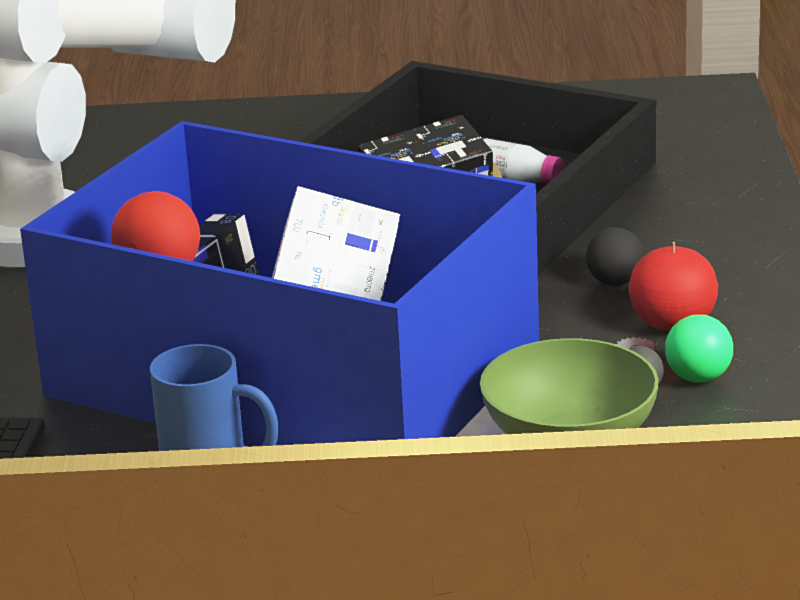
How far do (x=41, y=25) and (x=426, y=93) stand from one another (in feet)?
1.68

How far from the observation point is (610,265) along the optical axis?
2.19 metres

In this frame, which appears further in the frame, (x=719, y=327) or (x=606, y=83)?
(x=606, y=83)

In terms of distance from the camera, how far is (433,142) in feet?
7.55

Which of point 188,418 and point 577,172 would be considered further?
point 577,172

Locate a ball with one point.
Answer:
[613, 255]

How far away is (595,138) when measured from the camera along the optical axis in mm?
2476

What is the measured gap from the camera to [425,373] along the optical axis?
190.1 centimetres

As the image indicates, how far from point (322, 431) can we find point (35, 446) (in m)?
0.26

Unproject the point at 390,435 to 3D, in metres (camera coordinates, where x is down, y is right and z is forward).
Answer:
(0.113, -0.008, 1.894)

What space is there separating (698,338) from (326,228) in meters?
0.34

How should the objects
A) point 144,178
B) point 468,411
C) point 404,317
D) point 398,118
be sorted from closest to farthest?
point 404,317, point 468,411, point 144,178, point 398,118

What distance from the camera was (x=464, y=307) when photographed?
1.95m

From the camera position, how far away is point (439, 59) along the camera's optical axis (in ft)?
14.51

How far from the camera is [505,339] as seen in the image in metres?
2.04

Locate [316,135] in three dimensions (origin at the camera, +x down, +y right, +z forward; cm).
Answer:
(-17.4, -8.8, 239.2)

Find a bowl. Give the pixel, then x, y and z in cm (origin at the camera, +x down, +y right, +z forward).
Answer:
[568,387], at (7.8, 15.0, 201.3)

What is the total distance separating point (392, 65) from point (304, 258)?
2.44m

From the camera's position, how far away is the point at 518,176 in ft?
7.90
